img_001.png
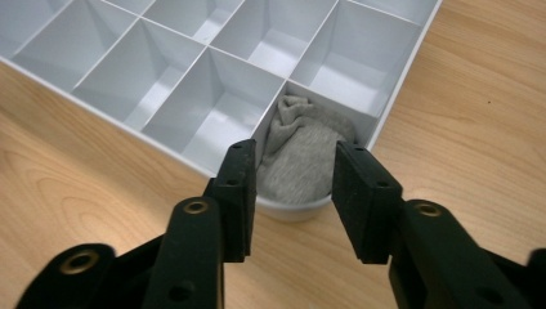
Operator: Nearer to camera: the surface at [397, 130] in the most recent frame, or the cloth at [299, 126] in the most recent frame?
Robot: the cloth at [299, 126] in the most recent frame
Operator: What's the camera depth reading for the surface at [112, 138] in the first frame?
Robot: ~235 mm
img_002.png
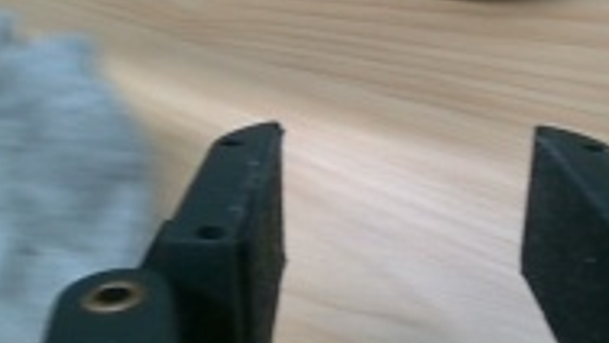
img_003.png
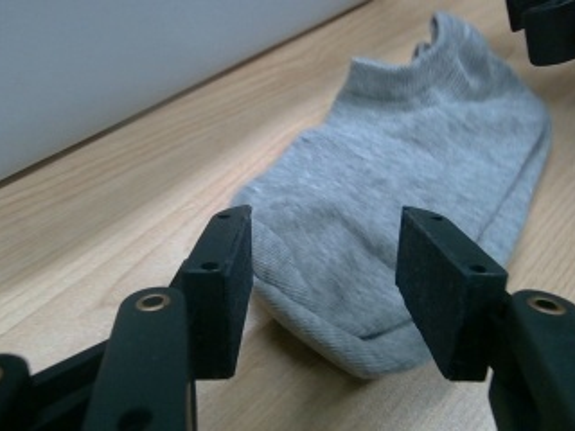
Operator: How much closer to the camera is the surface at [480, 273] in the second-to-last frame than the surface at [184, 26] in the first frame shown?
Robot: 116 mm
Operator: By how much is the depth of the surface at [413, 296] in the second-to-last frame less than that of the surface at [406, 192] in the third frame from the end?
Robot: 66 mm
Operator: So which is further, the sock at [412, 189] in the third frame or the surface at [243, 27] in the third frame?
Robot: the surface at [243, 27] in the third frame
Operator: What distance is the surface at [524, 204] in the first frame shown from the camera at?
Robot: ~194 mm
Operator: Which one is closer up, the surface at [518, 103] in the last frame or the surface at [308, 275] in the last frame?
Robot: the surface at [308, 275] in the last frame
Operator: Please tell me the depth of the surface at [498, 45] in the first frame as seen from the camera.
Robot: ~242 mm
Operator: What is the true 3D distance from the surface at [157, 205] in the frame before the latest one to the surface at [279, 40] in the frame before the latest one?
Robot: ~56 mm
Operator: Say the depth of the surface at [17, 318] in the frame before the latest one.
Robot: ~149 mm
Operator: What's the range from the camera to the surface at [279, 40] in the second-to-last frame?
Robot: ~189 mm
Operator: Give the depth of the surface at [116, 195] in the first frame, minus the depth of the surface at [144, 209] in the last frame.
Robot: 75 mm
